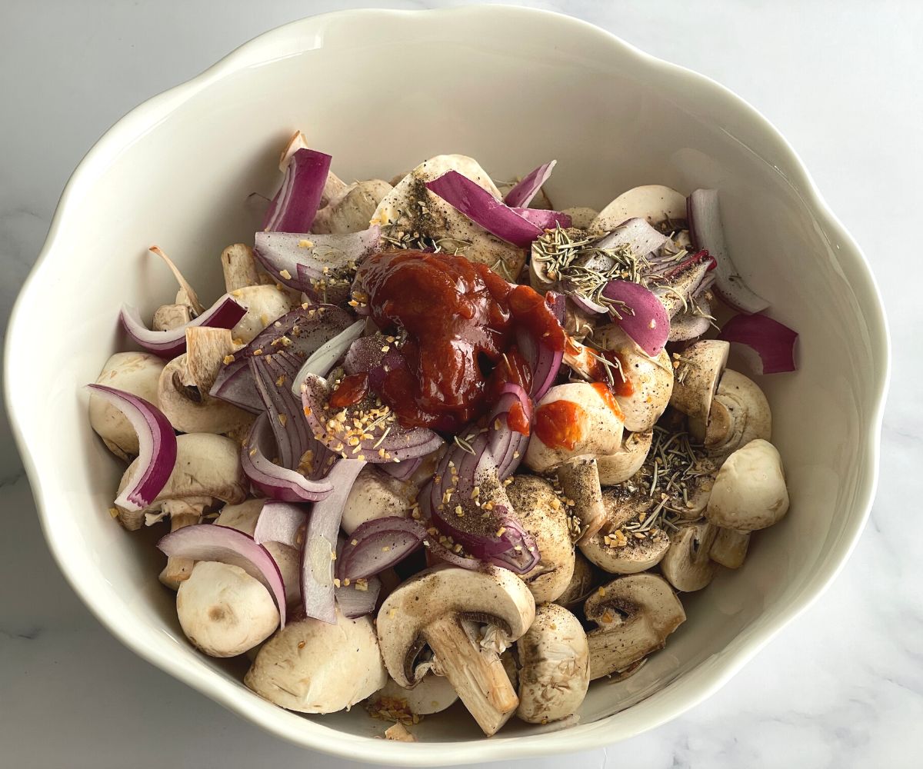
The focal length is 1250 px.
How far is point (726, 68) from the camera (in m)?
0.505
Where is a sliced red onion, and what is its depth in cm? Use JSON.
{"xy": [324, 544], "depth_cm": 35.5}
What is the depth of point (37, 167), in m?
0.462
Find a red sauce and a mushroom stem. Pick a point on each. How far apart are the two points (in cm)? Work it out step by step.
Red sauce: at (451, 332), depth ≈ 34.8 cm
Mushroom stem: at (472, 673), depth ≈ 35.4 cm
Offset in the image plane ≈ 9.7 cm
Depth offset = 35.4 − 34.8 = 0.6 cm
Straight-line distance = √(offset in the image plane² + depth offset²) = √(9.7² + 0.6²) = 9.7 cm
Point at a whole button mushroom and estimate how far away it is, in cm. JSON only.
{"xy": [449, 635], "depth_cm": 35.6}
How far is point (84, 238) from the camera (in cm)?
37.0
